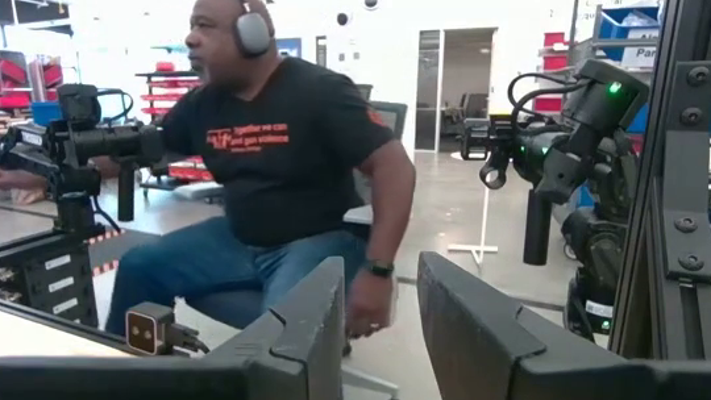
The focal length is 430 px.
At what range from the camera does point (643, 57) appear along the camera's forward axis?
2696mm

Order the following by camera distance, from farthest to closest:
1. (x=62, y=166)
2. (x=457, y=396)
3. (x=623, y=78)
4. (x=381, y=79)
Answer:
(x=381, y=79)
(x=62, y=166)
(x=623, y=78)
(x=457, y=396)

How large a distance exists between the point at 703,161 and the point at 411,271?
207.3 cm

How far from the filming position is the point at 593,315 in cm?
50.3

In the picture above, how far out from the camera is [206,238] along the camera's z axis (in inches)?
35.16

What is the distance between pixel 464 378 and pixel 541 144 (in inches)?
19.46

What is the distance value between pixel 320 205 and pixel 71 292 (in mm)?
512

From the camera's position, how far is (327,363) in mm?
76

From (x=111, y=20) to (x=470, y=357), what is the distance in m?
5.304

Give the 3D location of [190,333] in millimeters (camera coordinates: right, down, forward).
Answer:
(-180, 146, 460)

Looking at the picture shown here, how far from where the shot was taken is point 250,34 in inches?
29.68

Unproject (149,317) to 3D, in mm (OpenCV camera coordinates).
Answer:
(-220, 126, 448)

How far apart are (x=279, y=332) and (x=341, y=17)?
2790mm

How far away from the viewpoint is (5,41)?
415.6cm

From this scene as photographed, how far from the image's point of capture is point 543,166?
0.497 meters

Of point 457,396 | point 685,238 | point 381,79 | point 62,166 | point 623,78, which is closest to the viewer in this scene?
point 457,396

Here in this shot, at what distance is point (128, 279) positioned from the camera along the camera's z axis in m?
0.855

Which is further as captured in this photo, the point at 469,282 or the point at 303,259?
the point at 303,259

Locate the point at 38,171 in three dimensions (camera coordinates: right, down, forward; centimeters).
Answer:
(-56.6, -5.1, 73.8)

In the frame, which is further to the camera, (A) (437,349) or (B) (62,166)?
(B) (62,166)

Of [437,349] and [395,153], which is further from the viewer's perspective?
[395,153]

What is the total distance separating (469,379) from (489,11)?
4218 mm

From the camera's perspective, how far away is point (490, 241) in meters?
2.713
